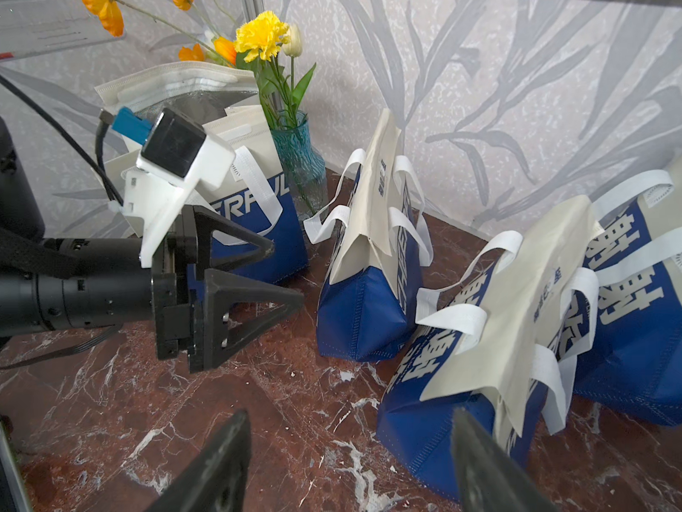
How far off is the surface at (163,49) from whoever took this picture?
I'd say 58.6 centimetres.

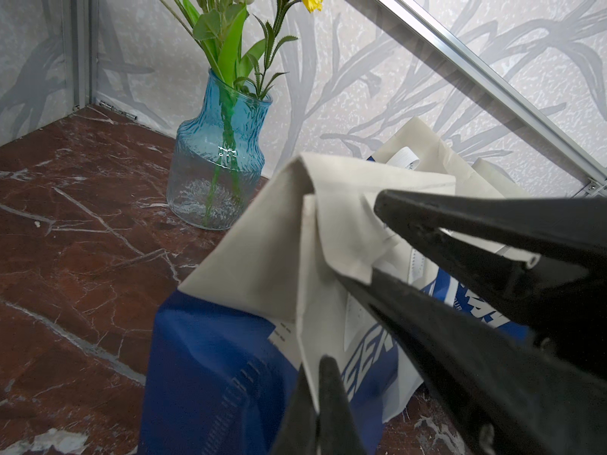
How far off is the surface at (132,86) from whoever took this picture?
I'd say 51.4 centimetres.

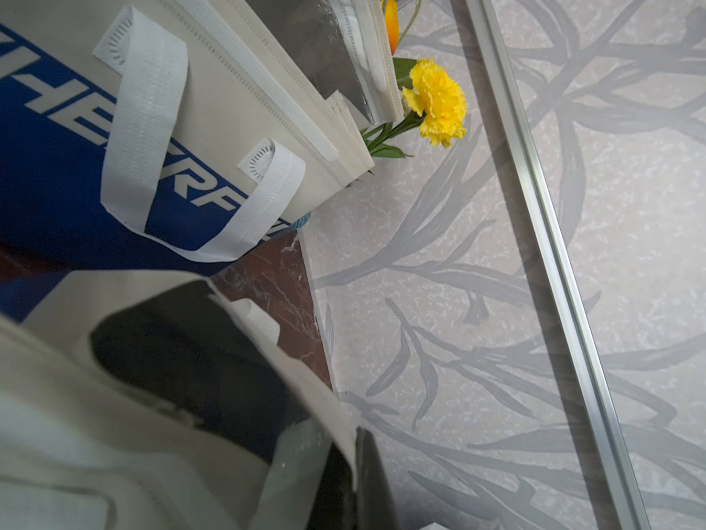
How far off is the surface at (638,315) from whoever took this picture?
I'd say 41.9 centimetres.

